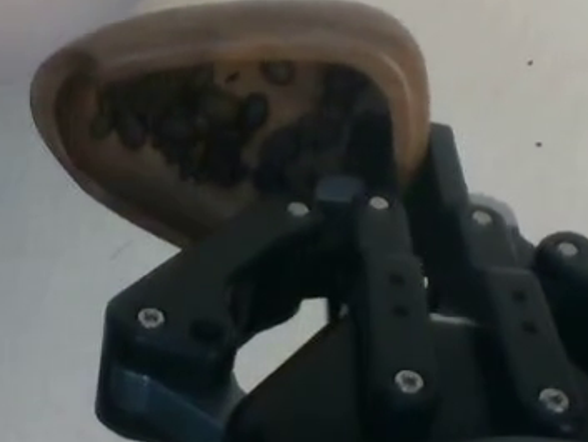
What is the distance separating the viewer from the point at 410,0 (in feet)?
1.380

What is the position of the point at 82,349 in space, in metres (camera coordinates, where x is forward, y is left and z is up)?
(0.500, 0.106, -0.064)

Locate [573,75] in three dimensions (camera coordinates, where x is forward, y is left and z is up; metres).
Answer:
(0.459, -0.123, 0.063)

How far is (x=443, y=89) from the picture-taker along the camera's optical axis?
1.473ft

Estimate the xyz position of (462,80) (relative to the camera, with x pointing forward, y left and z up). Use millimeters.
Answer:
(448, -73, 60)

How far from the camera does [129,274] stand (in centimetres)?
47.7

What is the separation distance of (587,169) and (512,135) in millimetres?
48

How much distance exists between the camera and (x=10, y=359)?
0.495m

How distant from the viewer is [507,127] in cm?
46.9

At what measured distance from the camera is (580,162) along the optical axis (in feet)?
1.605

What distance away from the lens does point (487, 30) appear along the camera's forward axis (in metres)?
0.436

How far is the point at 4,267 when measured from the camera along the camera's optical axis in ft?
1.510

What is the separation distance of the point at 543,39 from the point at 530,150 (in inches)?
2.24

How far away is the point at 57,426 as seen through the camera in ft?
1.738

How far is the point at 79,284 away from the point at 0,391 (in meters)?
0.080
